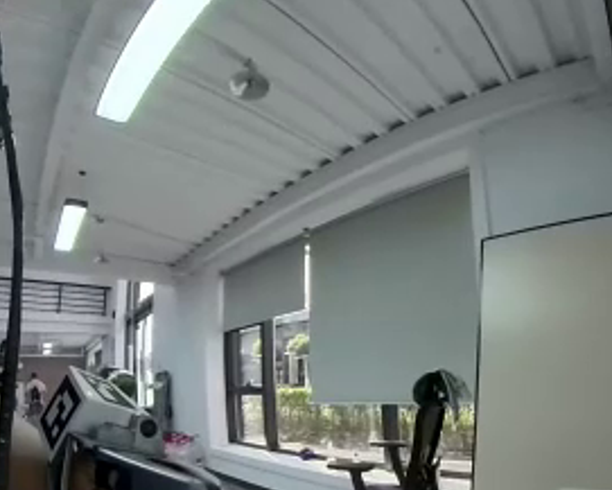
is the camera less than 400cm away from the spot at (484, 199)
Yes.
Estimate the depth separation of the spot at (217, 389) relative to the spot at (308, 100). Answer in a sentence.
It's 195cm deeper.
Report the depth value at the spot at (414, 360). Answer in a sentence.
It's about 227cm away.
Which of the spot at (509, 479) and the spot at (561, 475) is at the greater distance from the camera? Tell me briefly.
The spot at (509, 479), I'd say.
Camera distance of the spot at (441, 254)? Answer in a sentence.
The depth is 234cm.
